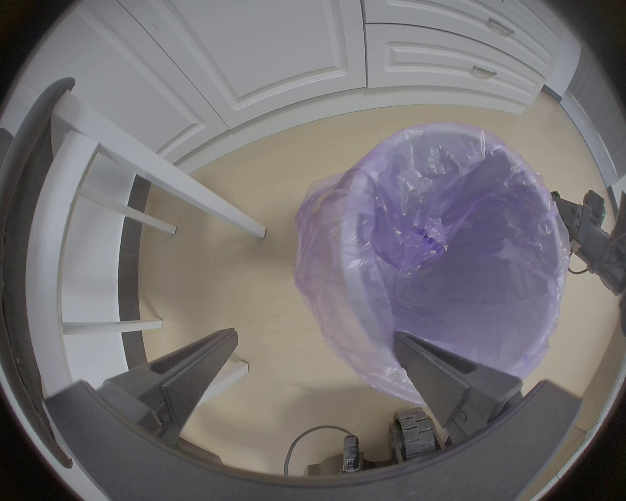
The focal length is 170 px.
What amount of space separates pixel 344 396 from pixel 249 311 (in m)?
0.287

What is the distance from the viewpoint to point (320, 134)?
0.427 m

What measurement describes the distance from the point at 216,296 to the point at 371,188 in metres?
0.444

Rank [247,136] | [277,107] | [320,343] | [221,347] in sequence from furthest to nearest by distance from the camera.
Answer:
[247,136] → [277,107] → [320,343] → [221,347]

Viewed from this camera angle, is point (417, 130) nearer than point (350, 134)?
Yes

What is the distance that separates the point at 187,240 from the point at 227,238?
0.573 ft

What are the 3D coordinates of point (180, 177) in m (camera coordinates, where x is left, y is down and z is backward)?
(0.168, -0.093, -0.169)

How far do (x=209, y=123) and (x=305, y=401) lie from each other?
749mm

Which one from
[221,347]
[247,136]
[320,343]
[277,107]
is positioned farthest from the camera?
[247,136]

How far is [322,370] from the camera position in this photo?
310mm

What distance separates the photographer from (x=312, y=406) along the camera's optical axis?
0.295m

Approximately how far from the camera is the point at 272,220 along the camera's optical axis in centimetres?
40.4

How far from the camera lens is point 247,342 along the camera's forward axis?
1.173ft

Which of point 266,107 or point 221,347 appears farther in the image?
point 266,107

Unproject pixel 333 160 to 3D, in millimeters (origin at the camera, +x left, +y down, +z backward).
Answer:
(-53, -234, -401)

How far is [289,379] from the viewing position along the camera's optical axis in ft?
1.049

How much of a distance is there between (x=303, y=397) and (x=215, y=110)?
29.08 inches

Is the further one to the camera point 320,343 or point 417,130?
point 320,343

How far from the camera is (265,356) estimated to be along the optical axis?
342 mm

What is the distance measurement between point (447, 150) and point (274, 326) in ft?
1.355

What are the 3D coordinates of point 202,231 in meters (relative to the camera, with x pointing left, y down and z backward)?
(0.332, -0.059, -0.454)

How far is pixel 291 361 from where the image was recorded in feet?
1.075

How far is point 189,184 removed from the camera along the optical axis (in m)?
0.185
